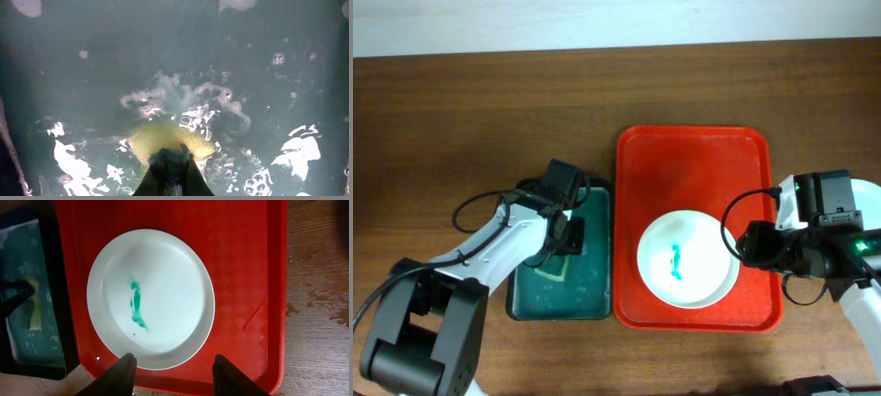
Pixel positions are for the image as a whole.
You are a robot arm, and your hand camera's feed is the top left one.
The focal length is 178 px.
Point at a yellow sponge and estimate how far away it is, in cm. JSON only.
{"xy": [163, 138], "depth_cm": 9.1}
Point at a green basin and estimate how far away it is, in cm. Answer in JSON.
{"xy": [82, 32], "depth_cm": 8.0}
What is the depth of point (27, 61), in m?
0.083
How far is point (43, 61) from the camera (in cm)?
8.3
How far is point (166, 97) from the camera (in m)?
0.087
